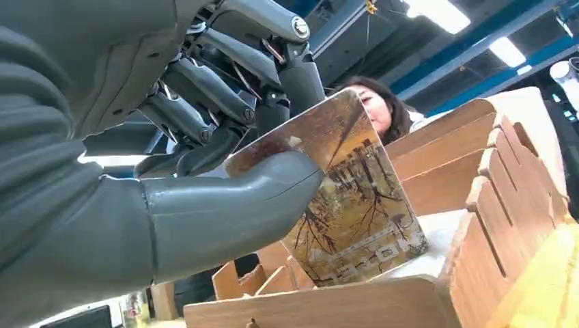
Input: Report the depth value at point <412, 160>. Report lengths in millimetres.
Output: approximately 204 millimetres
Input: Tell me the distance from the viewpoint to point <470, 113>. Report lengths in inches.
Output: approximately 7.1 inches
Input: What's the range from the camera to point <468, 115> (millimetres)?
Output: approximately 181 millimetres
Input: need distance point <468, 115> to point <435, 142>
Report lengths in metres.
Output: approximately 0.025 metres
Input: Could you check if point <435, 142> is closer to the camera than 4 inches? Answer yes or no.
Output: no
